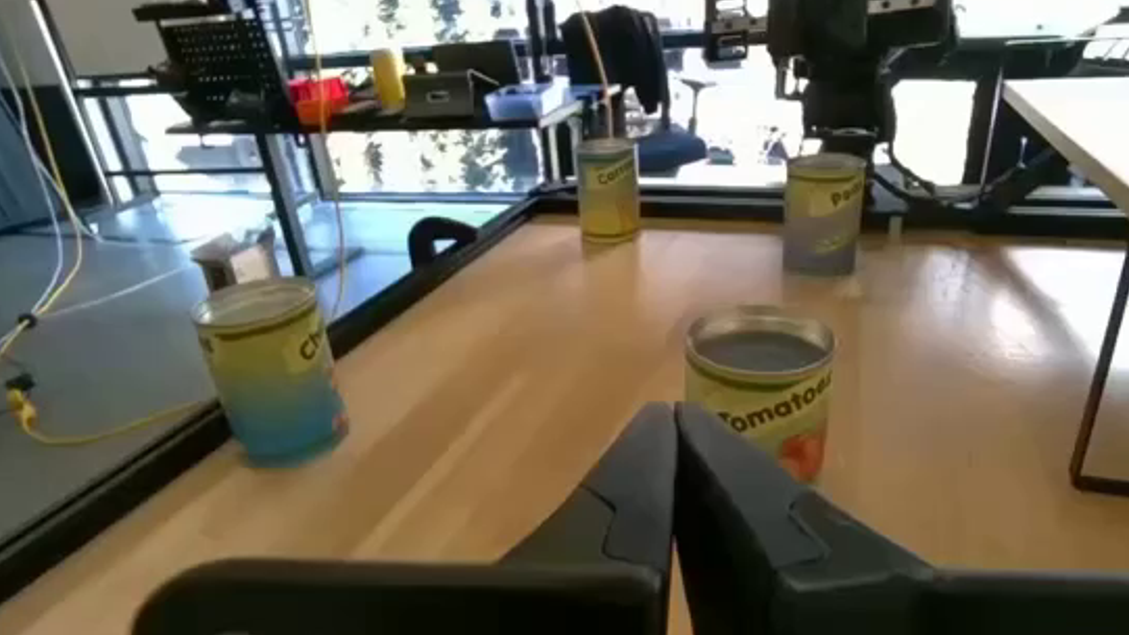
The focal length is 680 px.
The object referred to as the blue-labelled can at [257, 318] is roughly 11 cm long.
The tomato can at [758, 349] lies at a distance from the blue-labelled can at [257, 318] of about 27 cm.
